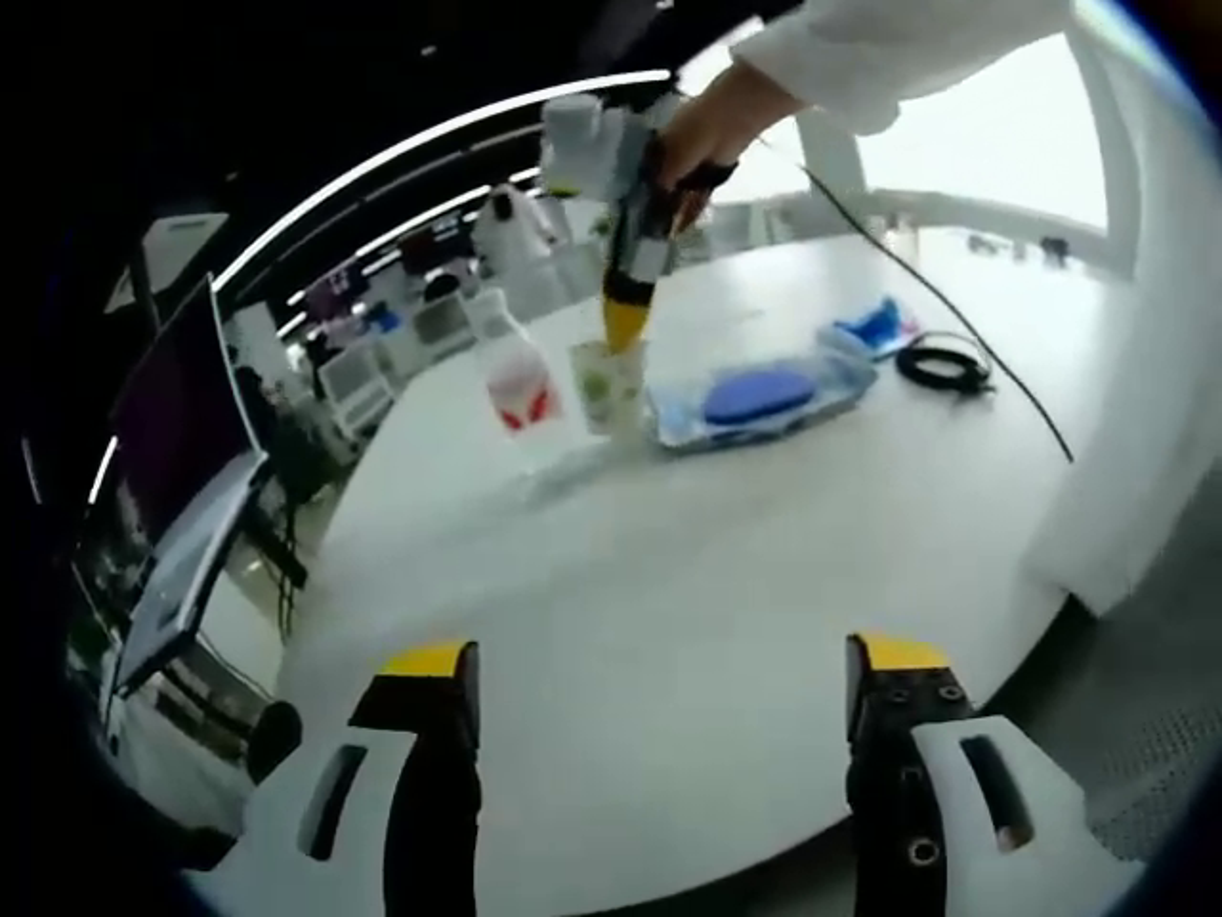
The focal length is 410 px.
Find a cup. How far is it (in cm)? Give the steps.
Location: (608, 381)
Edges: (575, 387), (642, 387)
Span in pixels = 642 - 575 = 67 px
Physical span: about 5.7 cm
Depth = focal length * physical span / span in pixels = 410 * 5.7 / 67 = 34.9 cm
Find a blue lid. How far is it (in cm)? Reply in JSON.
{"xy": [760, 392], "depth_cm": 37.7}
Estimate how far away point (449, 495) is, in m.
0.408
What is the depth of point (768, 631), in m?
0.201
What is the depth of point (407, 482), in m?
0.469
